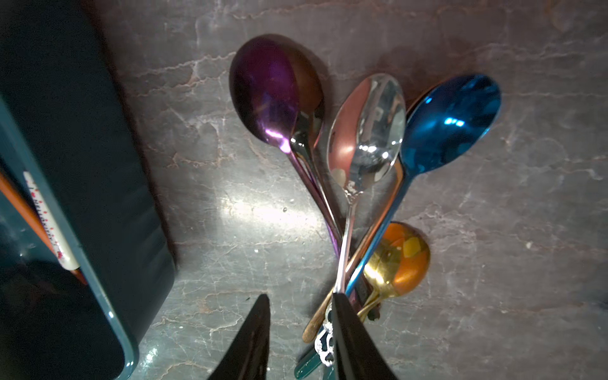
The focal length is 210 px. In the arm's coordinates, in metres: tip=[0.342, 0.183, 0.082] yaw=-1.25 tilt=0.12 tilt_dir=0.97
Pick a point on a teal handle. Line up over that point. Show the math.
Teal handle: at (309, 363)
Where the gripper would land: (308, 223)
Offset right in the picture ≈ 0.003 m
Offset up in the picture ≈ -0.139 m
Picture right, in the arm's axes = (cos(yaw), sin(yaw)) = (cos(-1.25), sin(-1.25)) = (0.315, -0.949)
Picture up, in the arm's axes = (-sin(yaw), cos(yaw)) = (0.949, 0.315)
Move = offset right · picture right + offset up · picture up = 0.003 · (0.315, -0.949) + (-0.139) · (0.949, 0.315) = (-0.131, -0.047) m
Target = tip + move = (0.342, 0.183) + (-0.131, -0.047) = (0.211, 0.136) m
Length of the move = √((-0.131)² + (-0.047)²) = 0.139 m
Lined up before the move (within 0.02 m)? 0.139 ≥ 0.02, so no
